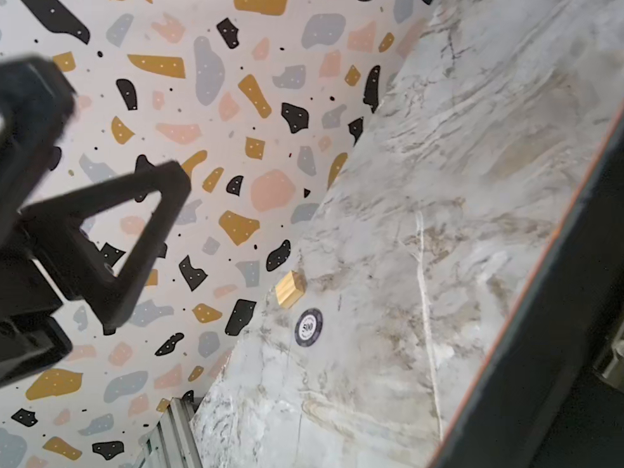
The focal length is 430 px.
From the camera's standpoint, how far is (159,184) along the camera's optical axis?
20.1 cm

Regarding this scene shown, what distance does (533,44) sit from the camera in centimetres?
39.0

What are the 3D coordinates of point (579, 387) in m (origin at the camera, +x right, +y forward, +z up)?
(0.157, 0.240, -0.085)

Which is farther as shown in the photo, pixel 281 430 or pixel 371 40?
pixel 371 40

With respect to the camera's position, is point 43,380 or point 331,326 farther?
point 43,380

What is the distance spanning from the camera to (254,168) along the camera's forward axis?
55.6cm

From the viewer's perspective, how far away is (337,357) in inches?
15.78

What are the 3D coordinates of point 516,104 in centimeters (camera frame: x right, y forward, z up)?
(17.5, 37.4, 10.2)

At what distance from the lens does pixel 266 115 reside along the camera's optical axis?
0.54m

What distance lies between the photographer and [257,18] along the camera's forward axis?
50.8cm

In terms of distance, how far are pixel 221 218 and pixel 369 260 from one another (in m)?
0.22

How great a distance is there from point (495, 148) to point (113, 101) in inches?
15.22

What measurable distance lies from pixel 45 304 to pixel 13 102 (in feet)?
0.39

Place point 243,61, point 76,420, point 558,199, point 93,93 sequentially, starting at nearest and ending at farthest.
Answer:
1. point 558,199
2. point 93,93
3. point 243,61
4. point 76,420

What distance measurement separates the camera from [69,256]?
0.659 ft

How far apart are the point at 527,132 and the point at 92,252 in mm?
328

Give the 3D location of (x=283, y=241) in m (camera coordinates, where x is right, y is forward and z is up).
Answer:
(-0.041, 0.604, -0.013)

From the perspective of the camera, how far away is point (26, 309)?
18.3 centimetres

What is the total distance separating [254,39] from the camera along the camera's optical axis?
51.3 cm

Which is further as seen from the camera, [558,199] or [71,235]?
[558,199]

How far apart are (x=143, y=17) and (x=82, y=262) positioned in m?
0.35

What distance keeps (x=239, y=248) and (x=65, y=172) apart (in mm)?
216

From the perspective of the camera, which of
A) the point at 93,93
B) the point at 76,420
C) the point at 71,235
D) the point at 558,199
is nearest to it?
the point at 71,235
